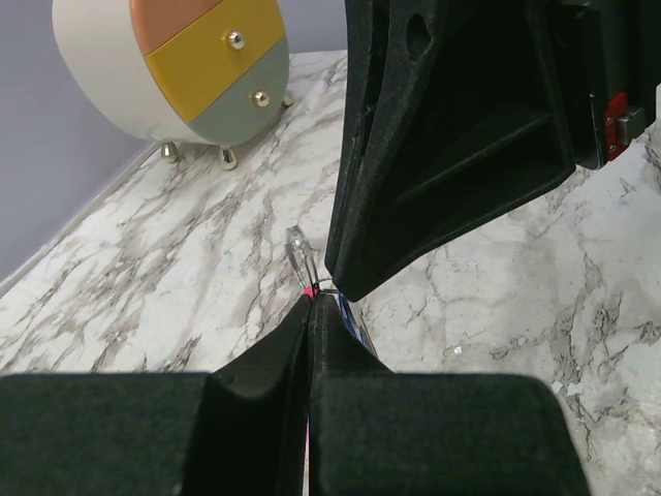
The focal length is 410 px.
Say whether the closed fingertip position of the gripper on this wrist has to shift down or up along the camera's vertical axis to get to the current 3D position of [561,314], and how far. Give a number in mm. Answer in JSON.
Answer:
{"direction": "down", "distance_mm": 27}

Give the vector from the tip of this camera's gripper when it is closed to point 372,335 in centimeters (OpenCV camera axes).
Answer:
(3.8, 4.8, 18.3)

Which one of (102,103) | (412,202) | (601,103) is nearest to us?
(601,103)

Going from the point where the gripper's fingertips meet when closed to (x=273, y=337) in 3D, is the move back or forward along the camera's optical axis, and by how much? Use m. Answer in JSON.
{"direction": "back", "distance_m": 0.049}

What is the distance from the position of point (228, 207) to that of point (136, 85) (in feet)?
0.551

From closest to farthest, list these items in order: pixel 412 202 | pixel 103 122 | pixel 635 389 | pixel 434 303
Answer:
1. pixel 412 202
2. pixel 635 389
3. pixel 434 303
4. pixel 103 122

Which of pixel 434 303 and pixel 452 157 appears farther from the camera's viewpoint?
pixel 434 303

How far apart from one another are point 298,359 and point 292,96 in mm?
615

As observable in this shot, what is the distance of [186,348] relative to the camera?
0.376m

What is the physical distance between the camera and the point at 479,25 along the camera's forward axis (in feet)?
0.328

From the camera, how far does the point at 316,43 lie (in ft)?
2.511

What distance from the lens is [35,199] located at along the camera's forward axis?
0.565 meters

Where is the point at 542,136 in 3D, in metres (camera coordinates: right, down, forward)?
(0.059, -0.033, 0.115)

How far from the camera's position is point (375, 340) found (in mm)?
328

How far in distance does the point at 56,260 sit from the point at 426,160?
1.898 feet

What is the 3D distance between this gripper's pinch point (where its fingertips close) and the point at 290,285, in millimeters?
245

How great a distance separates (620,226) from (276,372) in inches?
14.11

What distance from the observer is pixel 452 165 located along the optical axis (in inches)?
4.52

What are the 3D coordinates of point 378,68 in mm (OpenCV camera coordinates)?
(12, -50, 110)

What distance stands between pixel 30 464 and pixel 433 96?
10.7cm

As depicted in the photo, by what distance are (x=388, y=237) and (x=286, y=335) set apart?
47 mm

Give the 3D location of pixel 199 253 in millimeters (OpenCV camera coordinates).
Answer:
(-153, 0, 460)

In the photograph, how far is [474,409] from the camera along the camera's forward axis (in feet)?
0.103

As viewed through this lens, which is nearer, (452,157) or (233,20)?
(452,157)

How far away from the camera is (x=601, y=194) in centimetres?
35.8

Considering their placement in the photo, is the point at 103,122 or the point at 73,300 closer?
the point at 73,300

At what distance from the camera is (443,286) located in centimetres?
34.3
